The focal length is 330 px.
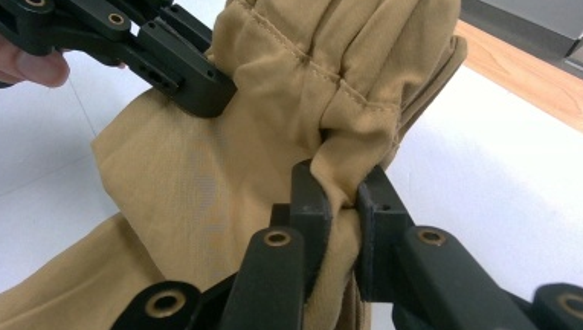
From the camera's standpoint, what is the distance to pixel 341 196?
88mm

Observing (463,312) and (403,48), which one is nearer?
(463,312)

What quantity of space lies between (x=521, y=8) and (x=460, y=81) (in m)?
1.399

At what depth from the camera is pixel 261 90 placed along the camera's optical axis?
9.5 cm

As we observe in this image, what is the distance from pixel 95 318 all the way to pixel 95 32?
0.443ft

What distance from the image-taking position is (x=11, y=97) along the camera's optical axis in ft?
0.978

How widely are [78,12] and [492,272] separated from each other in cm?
23.1

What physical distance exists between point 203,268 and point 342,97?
0.229ft

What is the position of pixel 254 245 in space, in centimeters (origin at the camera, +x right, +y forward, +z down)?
(-0.7, 6.7, 1.6)

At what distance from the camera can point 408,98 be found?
0.280 ft

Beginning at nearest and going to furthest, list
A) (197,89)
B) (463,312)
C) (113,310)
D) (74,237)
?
(463,312) < (197,89) < (113,310) < (74,237)

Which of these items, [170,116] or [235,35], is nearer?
[235,35]

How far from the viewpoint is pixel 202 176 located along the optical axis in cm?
11.7

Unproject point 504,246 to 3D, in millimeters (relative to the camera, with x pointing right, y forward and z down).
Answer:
(130, 196, 50)

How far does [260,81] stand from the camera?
94 millimetres

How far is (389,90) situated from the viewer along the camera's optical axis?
3.26 inches

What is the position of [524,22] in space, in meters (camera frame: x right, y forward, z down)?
(0.953, 1.315, -0.585)

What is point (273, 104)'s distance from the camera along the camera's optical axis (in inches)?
3.76

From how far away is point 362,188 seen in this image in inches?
3.41

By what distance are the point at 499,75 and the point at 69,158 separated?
15.37 inches

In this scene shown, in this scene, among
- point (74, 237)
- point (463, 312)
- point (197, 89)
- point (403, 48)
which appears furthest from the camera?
point (74, 237)

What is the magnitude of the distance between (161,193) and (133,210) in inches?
0.54

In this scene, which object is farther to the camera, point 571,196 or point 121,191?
point 571,196
